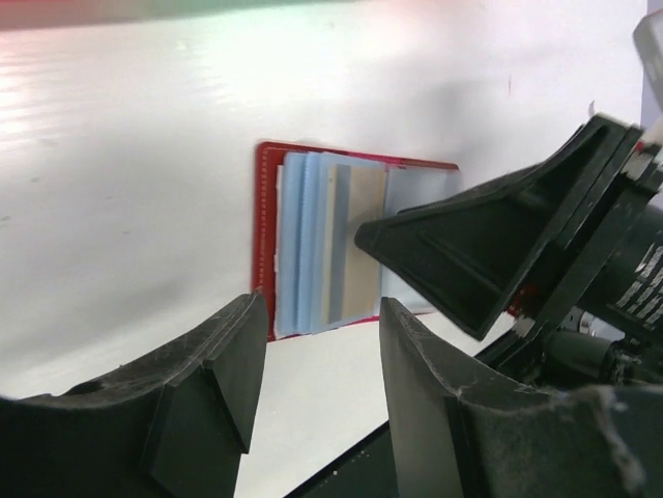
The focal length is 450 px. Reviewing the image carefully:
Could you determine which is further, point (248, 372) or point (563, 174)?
point (563, 174)

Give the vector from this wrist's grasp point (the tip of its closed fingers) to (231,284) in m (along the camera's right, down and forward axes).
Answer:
(-0.047, 0.000, 0.076)

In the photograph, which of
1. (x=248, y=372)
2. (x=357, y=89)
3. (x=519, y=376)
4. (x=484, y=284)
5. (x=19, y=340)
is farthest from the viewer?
(x=519, y=376)

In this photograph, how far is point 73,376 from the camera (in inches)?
7.25

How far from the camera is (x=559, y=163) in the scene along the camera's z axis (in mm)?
178

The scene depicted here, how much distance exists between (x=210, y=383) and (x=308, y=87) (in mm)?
188

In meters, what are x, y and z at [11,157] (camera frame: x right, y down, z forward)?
(-0.115, -0.033, 0.162)

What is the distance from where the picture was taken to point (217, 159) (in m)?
0.212

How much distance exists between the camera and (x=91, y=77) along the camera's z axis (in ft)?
0.572

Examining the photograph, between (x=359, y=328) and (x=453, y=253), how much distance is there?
0.330ft

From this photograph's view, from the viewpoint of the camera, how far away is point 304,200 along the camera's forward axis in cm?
24.2

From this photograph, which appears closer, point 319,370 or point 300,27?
point 300,27

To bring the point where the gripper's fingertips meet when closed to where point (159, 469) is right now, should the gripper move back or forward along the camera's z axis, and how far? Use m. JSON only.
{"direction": "back", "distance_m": 0.086}

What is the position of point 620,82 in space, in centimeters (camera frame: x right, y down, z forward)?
(32.6, -18.8, 50.1)

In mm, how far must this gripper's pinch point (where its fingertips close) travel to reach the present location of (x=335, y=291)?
116

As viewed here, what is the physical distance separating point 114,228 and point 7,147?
46 mm

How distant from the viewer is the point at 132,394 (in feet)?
0.223

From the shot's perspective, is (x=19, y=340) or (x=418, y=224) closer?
(x=19, y=340)

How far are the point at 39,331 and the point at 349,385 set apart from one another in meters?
0.179

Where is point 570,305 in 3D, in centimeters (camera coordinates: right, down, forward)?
(10.2, 2.4, 19.0)

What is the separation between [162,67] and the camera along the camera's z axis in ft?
0.625

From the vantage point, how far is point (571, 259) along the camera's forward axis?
18.9 cm

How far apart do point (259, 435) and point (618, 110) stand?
1.717 ft

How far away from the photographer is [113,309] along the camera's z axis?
0.191 metres

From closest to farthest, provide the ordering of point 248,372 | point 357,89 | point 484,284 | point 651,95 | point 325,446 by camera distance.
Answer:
point 248,372, point 484,284, point 357,89, point 325,446, point 651,95

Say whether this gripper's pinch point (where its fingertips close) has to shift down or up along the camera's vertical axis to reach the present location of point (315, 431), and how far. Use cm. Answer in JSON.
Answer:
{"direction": "down", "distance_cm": 9.4}

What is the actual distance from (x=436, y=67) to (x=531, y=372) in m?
0.301
